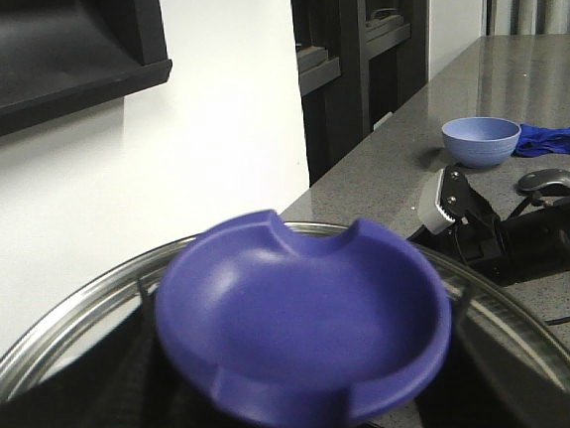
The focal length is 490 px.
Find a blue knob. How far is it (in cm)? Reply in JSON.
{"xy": [301, 322], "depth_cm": 8.9}
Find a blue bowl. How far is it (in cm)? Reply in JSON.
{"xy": [481, 142], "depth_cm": 90.5}
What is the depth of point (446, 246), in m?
0.429
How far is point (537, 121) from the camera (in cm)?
119.9
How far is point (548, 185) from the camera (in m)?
0.826
